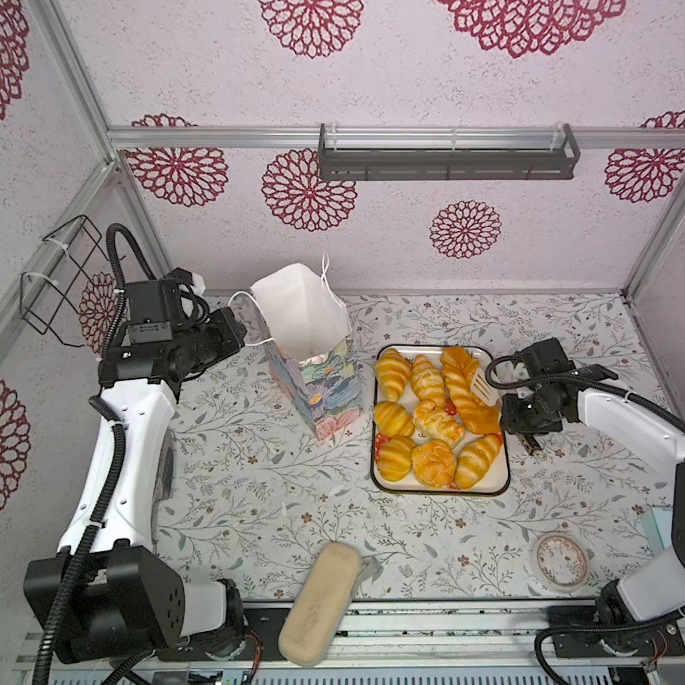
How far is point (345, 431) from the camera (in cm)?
99.5
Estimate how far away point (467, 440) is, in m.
0.968
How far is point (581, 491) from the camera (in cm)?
91.4
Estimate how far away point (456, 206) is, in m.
1.099
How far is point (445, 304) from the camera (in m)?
1.222
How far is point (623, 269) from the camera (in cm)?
124.1
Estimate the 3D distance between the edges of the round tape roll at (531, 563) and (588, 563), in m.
0.101
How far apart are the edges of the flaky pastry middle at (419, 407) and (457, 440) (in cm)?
9.8
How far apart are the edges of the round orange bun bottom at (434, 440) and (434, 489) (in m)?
0.088
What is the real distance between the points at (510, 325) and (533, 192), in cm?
31.2
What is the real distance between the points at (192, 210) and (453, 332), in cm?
66.6
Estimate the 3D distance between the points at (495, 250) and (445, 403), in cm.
43.5
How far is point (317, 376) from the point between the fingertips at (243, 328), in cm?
14.6
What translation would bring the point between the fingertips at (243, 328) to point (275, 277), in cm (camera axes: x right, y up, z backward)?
3.0, 9.8, -10.7
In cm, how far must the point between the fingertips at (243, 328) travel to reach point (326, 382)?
17.0
